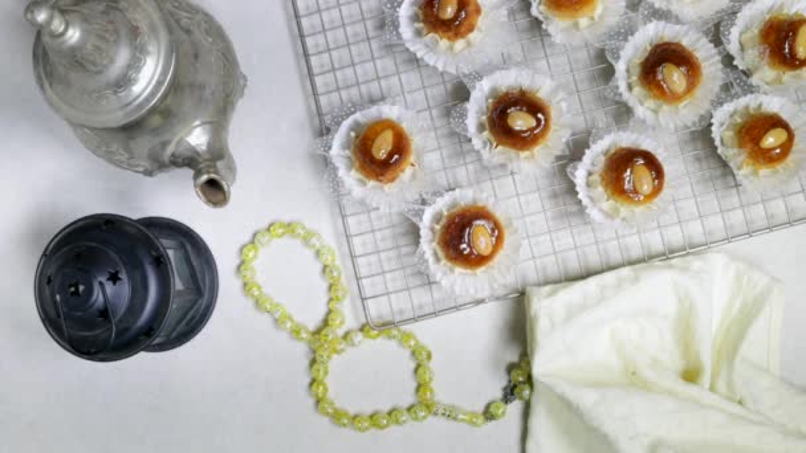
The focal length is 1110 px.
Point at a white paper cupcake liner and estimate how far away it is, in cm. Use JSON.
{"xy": [481, 125], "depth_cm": 78.0}
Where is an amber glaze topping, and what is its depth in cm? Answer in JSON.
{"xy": [515, 121], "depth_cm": 75.7}
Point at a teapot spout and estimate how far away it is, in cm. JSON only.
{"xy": [208, 162], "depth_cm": 67.4}
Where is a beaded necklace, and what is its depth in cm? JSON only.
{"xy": [340, 342], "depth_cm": 79.6}
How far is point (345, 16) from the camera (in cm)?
80.4
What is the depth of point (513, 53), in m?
0.794
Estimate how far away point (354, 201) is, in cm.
79.9
